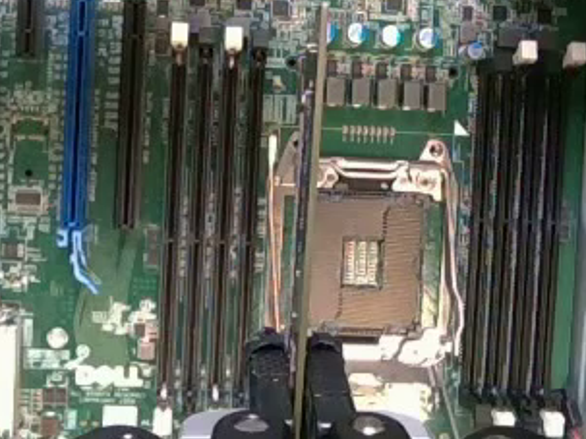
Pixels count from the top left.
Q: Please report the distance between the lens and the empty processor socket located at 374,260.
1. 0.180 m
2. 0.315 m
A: 2.
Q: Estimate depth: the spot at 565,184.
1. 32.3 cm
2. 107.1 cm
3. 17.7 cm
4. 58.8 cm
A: 1.
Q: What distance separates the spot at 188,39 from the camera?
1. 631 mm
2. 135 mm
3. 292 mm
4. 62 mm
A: 3.
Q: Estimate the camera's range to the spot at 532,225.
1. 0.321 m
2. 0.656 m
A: 1.
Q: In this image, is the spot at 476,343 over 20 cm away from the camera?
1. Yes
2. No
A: 1.
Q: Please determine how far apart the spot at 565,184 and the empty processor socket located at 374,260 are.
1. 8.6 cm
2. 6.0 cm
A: 1.
